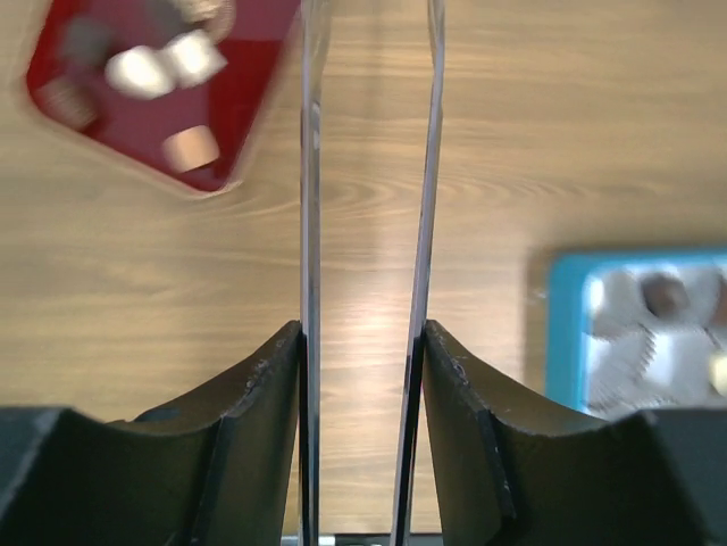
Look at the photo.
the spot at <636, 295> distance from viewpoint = 363 mm.
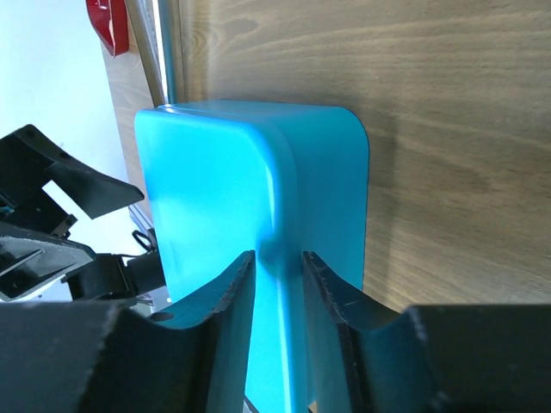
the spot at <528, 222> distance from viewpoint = 115 mm.
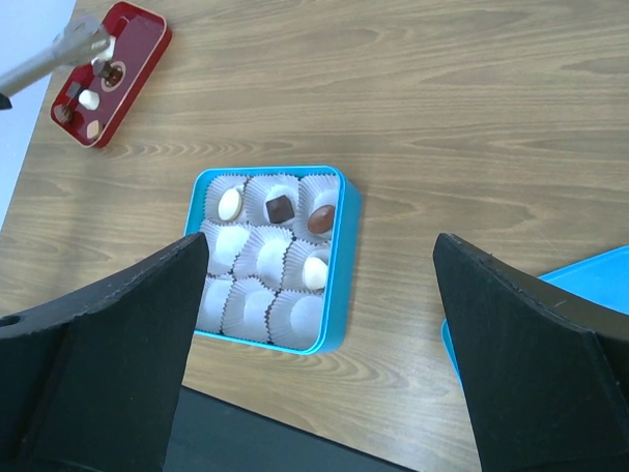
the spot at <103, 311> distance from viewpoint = 85 mm.
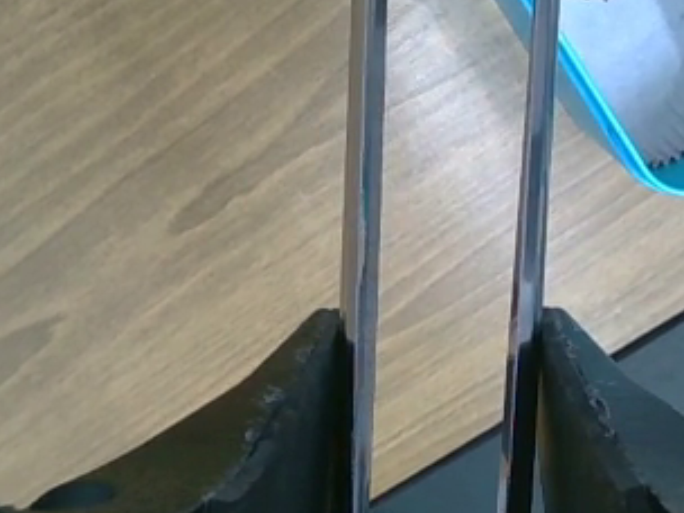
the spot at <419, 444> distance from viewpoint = 345 mm.
